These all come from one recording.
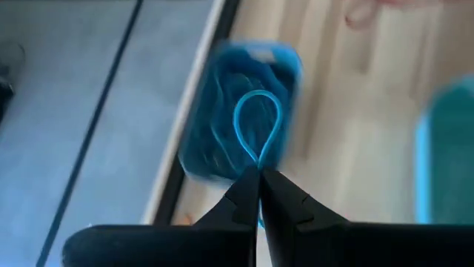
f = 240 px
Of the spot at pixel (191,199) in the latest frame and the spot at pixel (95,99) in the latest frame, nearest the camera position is the spot at pixel (191,199) in the latest frame.
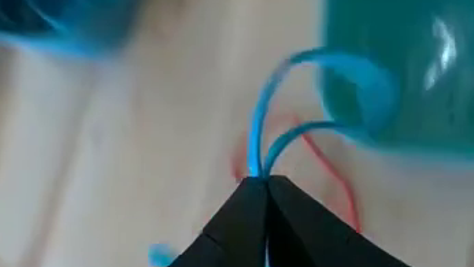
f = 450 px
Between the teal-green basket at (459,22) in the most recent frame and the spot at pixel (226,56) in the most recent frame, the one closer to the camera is the teal-green basket at (459,22) in the most recent frame.
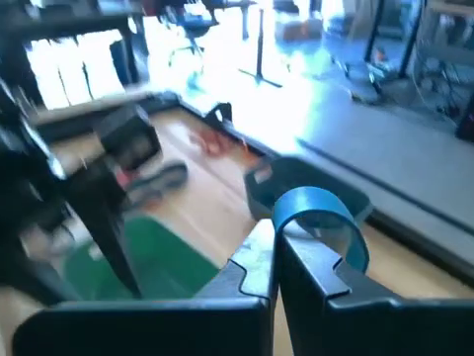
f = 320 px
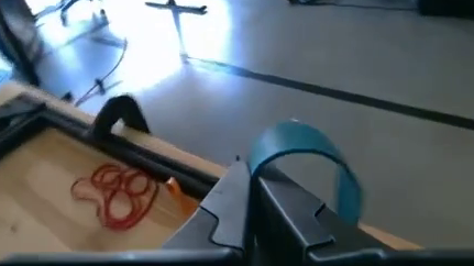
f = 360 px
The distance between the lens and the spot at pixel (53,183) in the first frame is 1.63 meters.
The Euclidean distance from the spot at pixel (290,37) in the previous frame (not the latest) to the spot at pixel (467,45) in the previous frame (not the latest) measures 2.47 meters.
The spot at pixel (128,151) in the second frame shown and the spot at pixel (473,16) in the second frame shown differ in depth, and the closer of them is the spot at pixel (473,16) in the second frame shown.
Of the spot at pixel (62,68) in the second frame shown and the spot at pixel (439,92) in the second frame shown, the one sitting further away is the spot at pixel (62,68) in the second frame shown.
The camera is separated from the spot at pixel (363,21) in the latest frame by 2.42 meters.
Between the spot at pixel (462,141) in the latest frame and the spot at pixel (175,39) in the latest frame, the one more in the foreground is the spot at pixel (462,141) in the latest frame.
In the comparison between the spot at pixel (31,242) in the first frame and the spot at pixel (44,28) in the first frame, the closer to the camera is the spot at pixel (31,242) in the first frame.
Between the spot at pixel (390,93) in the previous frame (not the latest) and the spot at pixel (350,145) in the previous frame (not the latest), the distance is 1.15 meters.
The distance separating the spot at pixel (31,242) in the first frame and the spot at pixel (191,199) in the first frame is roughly 1.94 meters.
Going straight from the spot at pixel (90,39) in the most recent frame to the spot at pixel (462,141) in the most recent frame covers 2.66 meters.
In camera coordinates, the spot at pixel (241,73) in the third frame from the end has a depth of 0.25 meters.
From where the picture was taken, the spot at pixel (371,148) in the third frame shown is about 2.30 meters away.
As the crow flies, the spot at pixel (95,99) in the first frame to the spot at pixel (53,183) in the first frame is 0.63 meters.
